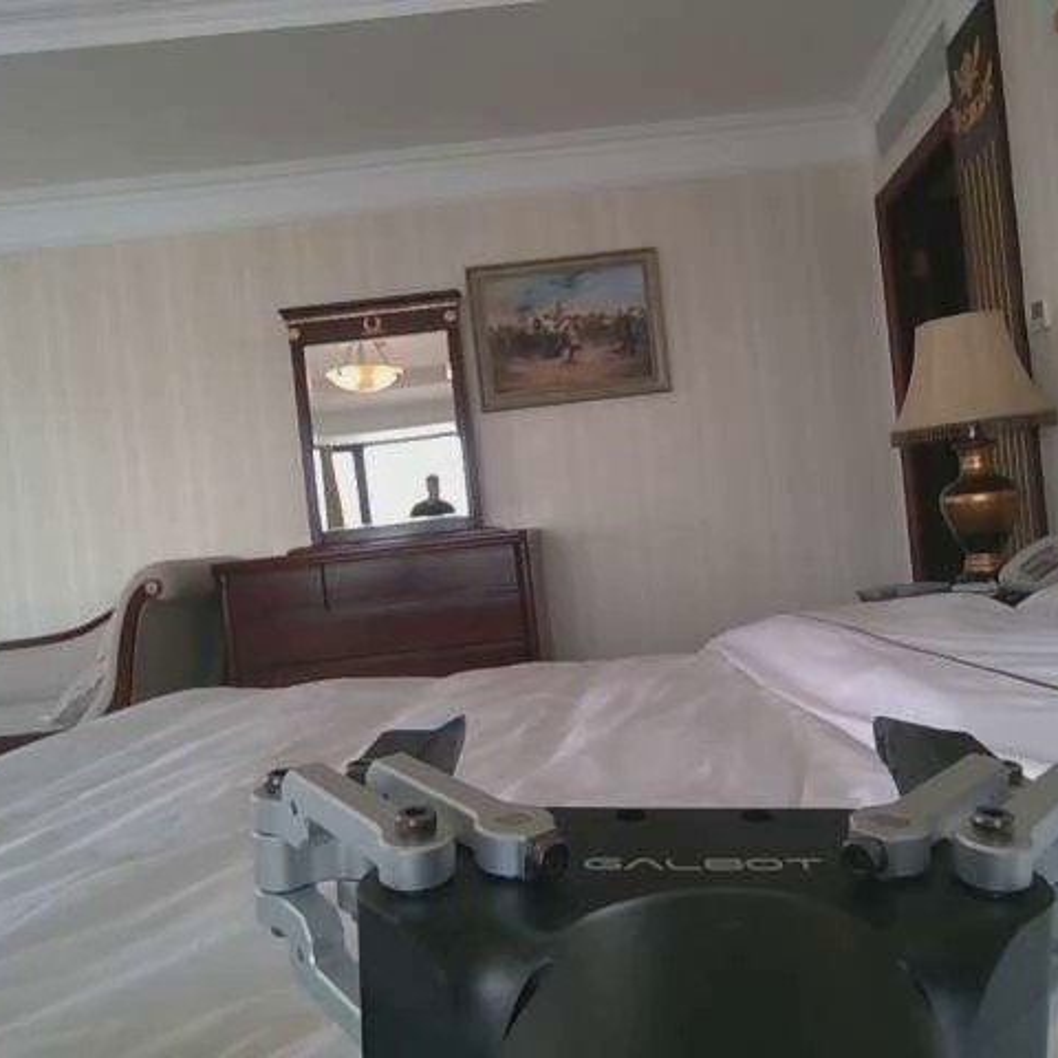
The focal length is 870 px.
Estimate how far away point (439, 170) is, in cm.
358.2
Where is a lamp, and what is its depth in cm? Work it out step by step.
Location: (973, 384)
Endpoints: (923, 325), (1017, 513)
Span in pixels = √((1017 − 923)² + (513 − 325)²) = 210 px
True span ≈ 56.9 cm
Distance = focal length × true span ÷ span in pixels = 870 × 56.9 ÷ 210 = 235.7 cm
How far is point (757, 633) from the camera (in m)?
1.495
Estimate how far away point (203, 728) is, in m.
1.299
